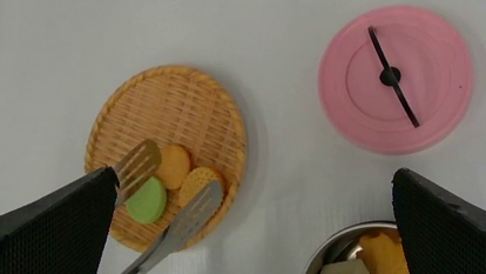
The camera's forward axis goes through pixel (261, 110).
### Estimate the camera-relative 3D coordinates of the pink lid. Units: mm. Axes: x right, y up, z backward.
(131, 54, -374)

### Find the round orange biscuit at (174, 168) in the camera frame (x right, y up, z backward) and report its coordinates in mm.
(-82, -54, -432)

